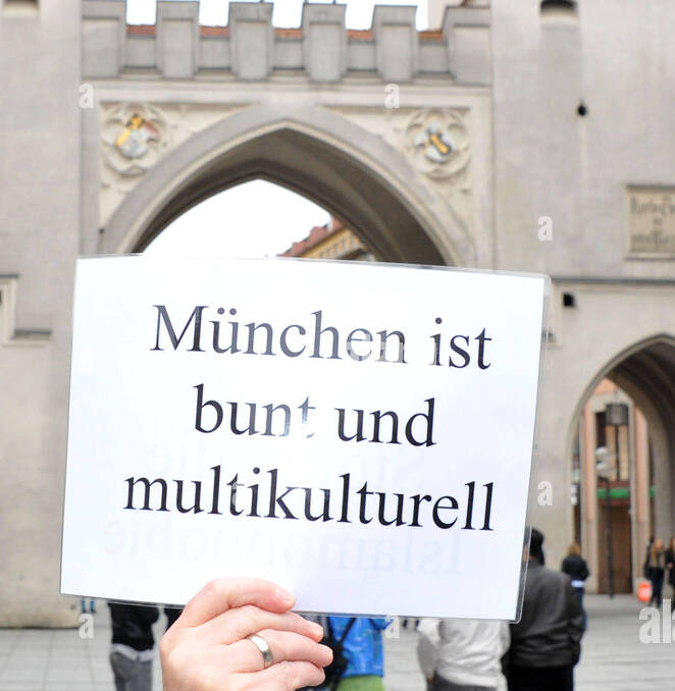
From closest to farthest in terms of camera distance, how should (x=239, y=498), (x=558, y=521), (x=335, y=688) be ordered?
(x=239, y=498) < (x=335, y=688) < (x=558, y=521)

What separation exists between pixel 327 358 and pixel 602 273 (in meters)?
27.1

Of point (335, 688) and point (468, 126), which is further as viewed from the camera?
point (468, 126)

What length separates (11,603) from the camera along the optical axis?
86.1ft

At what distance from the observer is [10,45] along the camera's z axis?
2785 cm

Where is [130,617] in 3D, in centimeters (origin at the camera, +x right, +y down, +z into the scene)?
(-144, 189, 993)

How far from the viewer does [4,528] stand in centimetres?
2653

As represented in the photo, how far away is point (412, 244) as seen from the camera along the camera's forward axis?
31.4m

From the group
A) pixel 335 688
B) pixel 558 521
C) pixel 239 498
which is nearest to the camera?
pixel 239 498

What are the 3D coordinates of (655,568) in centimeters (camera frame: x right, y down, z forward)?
(721, 505, 3205)

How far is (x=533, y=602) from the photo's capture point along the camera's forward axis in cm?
865

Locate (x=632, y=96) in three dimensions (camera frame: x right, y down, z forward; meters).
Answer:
(5.99, -5.05, 29.09)

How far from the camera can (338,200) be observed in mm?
32674

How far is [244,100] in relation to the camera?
2857 centimetres

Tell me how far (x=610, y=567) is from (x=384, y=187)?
603 inches

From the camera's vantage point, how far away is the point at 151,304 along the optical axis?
1.95 metres

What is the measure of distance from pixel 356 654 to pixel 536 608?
1631mm

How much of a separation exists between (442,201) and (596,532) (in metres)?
18.7

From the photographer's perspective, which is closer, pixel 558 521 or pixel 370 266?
pixel 370 266

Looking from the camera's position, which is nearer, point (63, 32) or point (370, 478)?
point (370, 478)

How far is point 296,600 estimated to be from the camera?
1841 millimetres

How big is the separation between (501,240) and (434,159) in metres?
2.12

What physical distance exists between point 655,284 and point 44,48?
12836 millimetres
